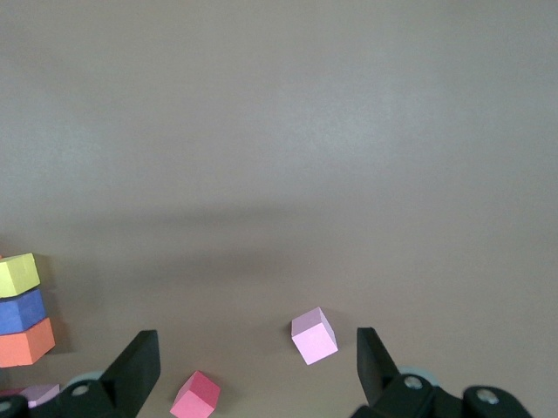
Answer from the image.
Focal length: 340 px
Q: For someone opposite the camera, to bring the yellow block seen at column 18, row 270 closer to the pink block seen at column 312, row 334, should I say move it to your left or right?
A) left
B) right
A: A
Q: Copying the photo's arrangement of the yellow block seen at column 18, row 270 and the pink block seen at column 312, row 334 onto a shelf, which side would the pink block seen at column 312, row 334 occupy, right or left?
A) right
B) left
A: A
